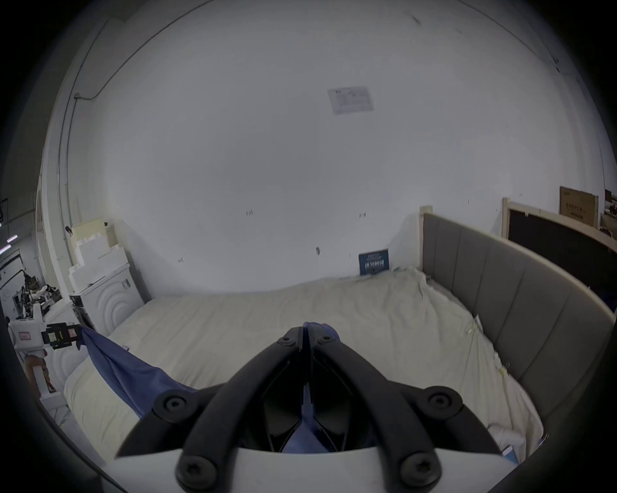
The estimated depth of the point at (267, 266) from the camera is 1.090 m.
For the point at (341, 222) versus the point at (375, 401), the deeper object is the point at (341, 222).
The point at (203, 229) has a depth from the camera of 1.049 m.
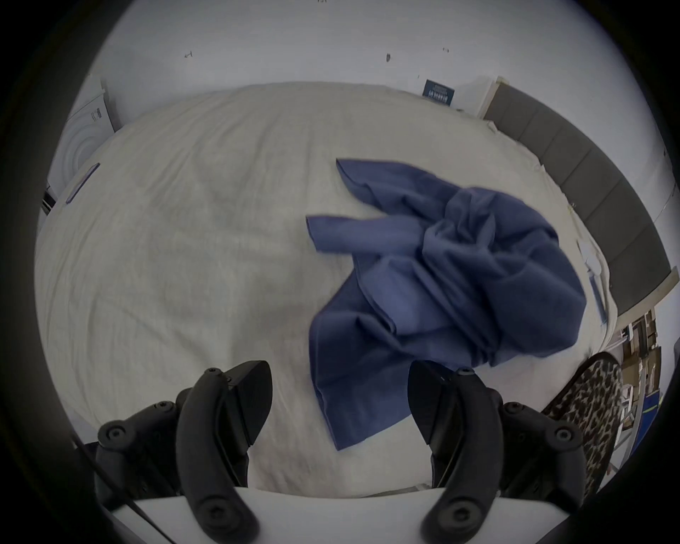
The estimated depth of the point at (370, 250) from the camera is 0.174 m.
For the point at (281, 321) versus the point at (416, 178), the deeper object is the point at (416, 178).
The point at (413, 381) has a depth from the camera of 0.098 m.
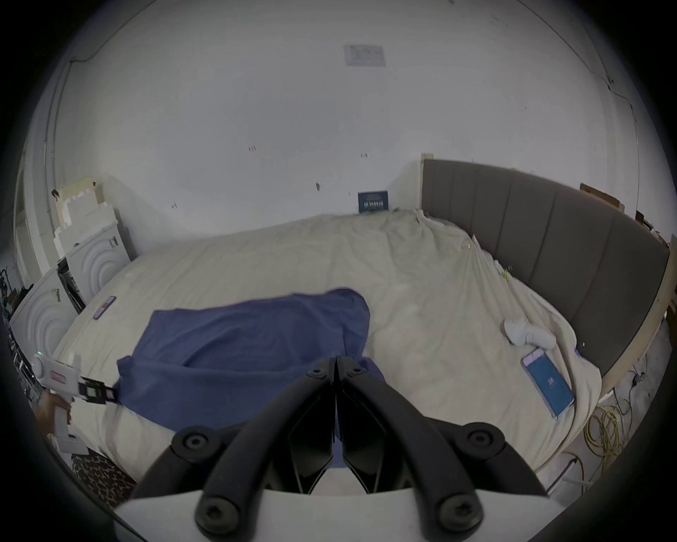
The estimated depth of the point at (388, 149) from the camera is 0.977 m.
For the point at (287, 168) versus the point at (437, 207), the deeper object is the point at (287, 168).
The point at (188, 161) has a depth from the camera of 0.875 m.
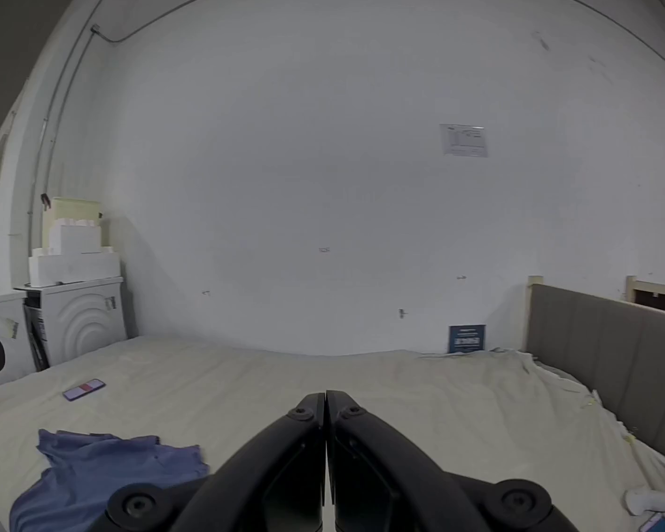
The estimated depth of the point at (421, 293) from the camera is 1.136 m.
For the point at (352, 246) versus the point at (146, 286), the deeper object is the point at (146, 286).
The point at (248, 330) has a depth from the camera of 1.270 m.
